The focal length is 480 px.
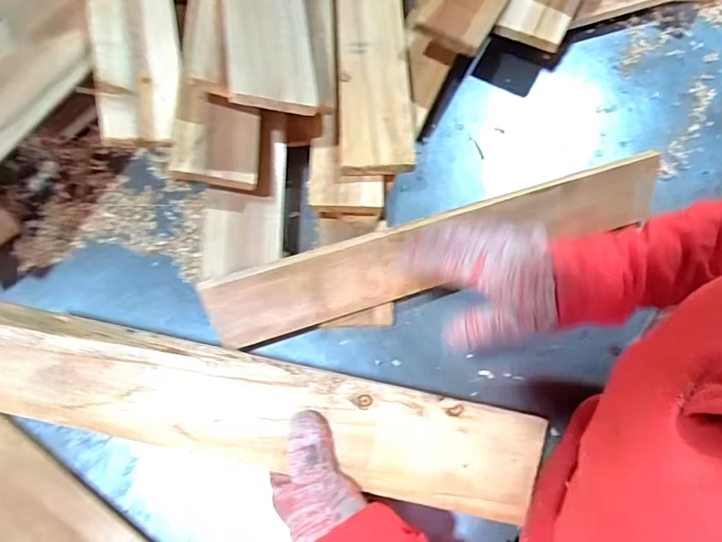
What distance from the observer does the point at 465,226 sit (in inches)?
15.99

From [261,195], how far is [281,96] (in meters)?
0.112

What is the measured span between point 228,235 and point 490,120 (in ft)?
1.180

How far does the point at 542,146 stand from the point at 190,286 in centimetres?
45.4

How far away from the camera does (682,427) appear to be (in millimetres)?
196

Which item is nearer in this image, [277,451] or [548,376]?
[277,451]

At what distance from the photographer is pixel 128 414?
358mm

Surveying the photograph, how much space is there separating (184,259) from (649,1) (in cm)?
68.8

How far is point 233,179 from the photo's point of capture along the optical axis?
47.3cm

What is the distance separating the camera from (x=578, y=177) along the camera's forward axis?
19.96 inches

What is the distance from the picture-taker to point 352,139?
20.61 inches

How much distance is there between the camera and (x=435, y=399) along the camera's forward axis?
364mm

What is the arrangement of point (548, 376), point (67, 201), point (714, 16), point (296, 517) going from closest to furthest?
point (296, 517) → point (548, 376) → point (67, 201) → point (714, 16)

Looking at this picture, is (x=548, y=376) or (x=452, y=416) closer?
(x=452, y=416)

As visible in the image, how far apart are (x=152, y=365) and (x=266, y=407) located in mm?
91

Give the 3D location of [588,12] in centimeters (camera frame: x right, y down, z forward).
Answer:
(29.8, -33.7, 63.1)

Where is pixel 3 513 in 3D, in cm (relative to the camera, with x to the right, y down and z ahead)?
(-32.9, 22.3, 44.4)

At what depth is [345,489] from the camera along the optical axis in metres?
0.336

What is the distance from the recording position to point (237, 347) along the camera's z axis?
48.7 cm

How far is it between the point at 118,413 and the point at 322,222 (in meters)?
0.290

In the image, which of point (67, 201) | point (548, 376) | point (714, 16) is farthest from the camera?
point (714, 16)

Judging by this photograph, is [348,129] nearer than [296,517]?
No

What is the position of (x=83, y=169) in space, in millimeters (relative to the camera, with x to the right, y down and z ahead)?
(-334, -121, 580)
